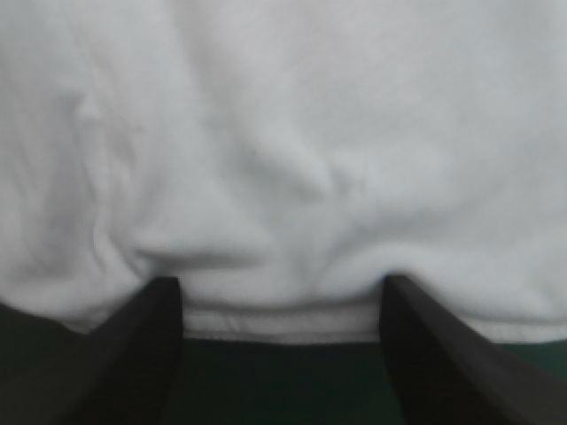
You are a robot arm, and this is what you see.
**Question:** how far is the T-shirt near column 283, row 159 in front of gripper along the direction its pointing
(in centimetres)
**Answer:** 0.6

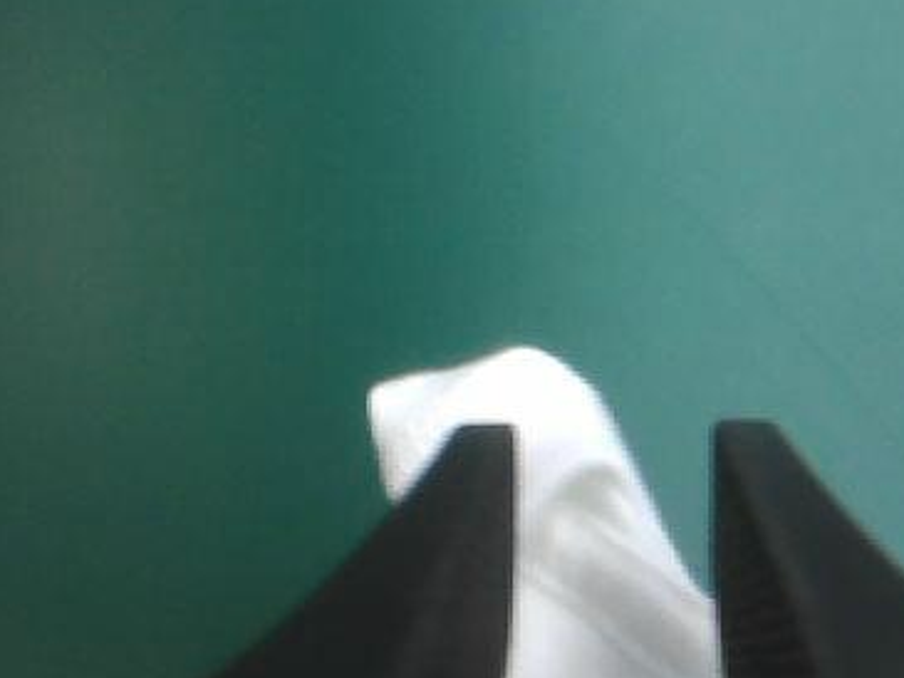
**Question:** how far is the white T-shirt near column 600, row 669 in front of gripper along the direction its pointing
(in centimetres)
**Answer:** 8.7

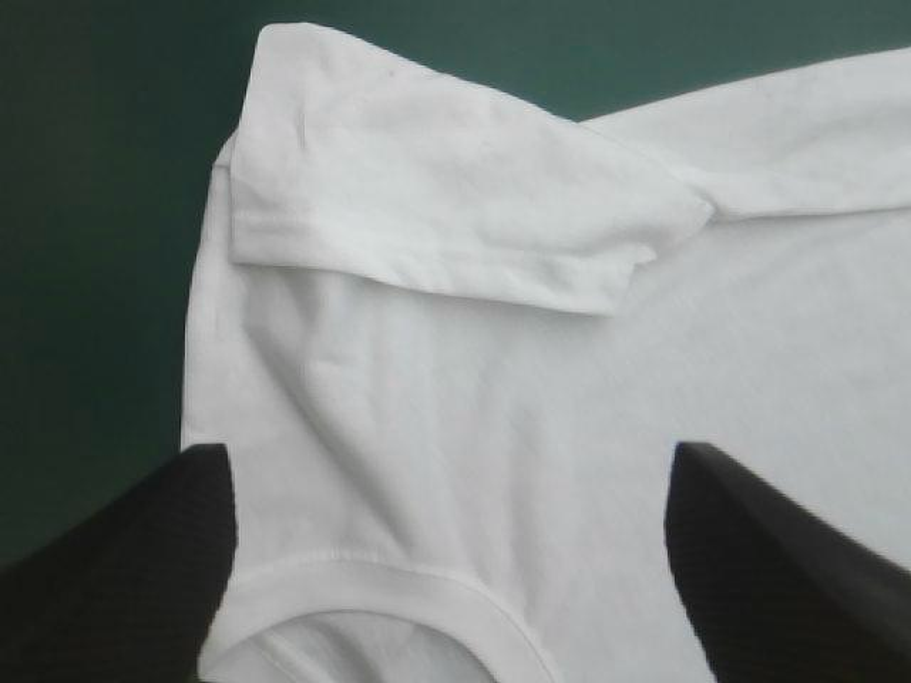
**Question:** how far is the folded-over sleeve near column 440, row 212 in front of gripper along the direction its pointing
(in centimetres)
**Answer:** 20.7

